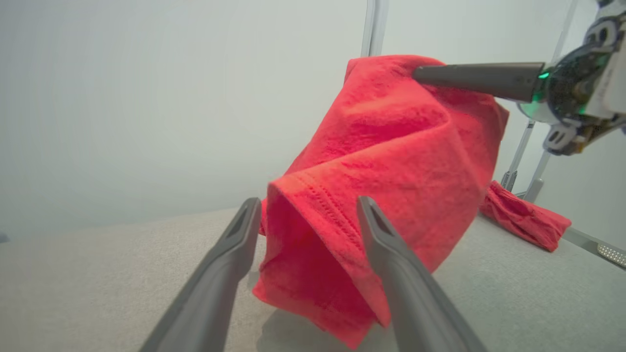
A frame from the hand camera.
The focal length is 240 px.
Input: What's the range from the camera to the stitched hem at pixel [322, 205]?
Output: 5.0 in.
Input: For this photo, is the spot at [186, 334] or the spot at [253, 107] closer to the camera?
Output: The spot at [186, 334].
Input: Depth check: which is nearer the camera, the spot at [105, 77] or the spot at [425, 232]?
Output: The spot at [425, 232].
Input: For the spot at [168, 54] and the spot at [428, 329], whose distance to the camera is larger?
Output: The spot at [168, 54].
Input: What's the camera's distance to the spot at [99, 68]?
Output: 18.7 in.
